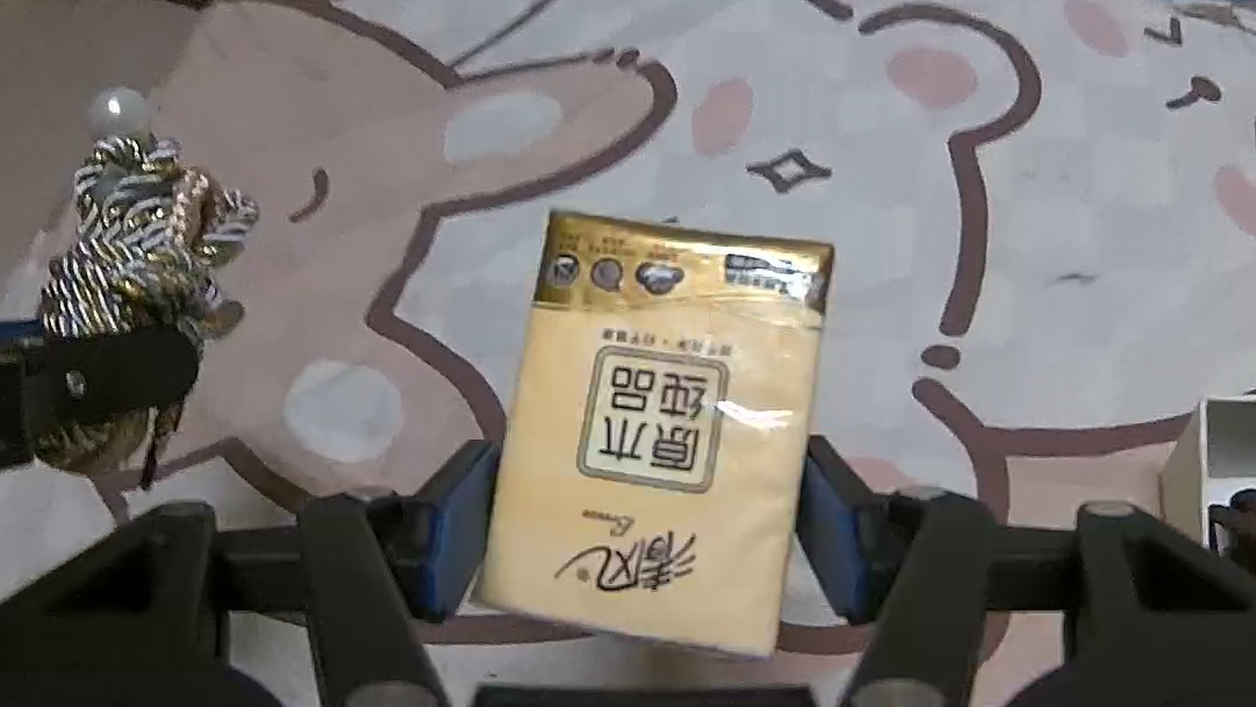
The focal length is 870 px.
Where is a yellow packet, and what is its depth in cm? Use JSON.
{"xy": [648, 477], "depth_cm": 12.3}
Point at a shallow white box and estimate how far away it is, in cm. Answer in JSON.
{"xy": [1249, 440], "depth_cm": 23.0}
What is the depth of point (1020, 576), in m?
0.084
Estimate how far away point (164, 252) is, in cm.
17.8
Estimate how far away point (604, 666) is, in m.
0.254
